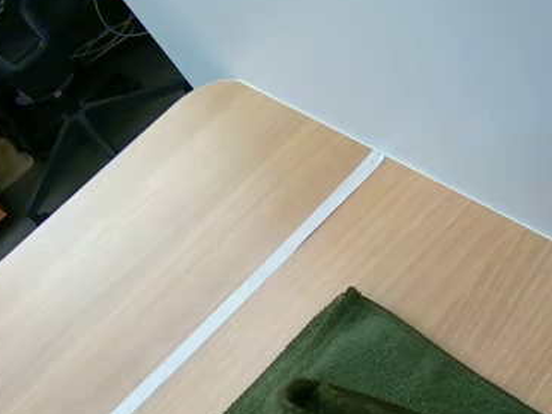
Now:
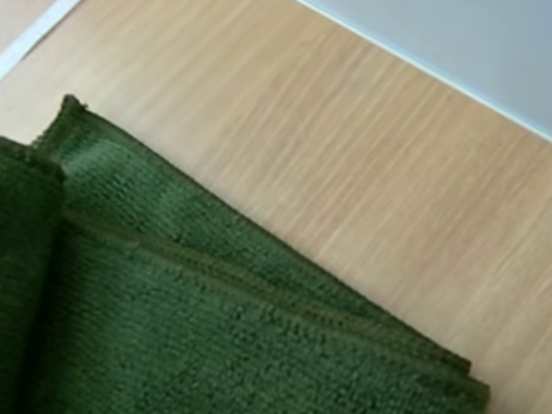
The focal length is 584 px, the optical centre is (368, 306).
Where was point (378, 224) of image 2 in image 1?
out of view
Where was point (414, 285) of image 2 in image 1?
out of view
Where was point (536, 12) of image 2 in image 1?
out of view
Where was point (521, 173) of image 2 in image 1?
out of view
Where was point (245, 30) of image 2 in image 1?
[459, 232]
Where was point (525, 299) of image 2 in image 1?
out of view
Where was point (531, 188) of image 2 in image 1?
out of view
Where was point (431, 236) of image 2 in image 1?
out of view
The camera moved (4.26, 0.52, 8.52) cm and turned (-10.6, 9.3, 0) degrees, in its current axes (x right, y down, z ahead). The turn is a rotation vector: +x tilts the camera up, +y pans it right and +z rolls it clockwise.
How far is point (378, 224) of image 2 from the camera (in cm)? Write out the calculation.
Match in image 1: out of view, so can't triangulate
Depth: about 16.6 cm
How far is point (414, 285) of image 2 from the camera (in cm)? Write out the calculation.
Match in image 1: out of view, so can't triangulate
Depth: about 15.7 cm
